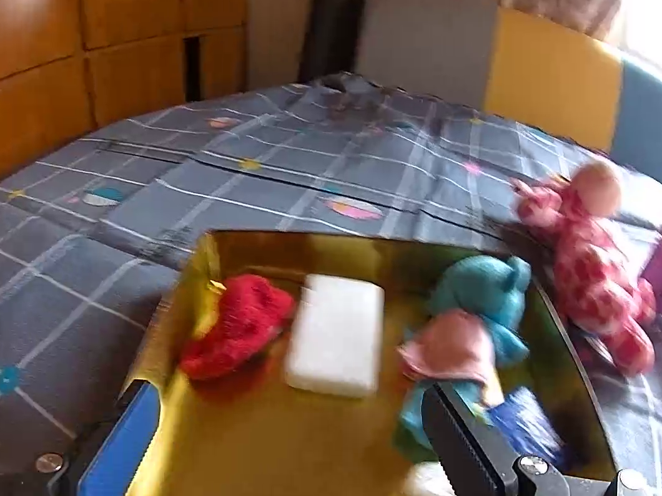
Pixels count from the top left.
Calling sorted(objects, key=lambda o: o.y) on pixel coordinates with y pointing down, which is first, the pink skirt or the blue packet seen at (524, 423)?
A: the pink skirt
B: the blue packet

A

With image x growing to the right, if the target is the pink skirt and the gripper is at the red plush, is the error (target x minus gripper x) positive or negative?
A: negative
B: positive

B

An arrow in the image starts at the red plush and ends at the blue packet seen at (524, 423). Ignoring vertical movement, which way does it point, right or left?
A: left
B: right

B

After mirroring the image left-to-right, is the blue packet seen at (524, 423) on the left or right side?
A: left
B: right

A

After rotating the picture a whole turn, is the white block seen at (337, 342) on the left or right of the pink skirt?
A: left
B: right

A

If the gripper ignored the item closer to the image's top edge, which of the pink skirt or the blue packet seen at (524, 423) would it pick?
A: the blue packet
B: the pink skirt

A

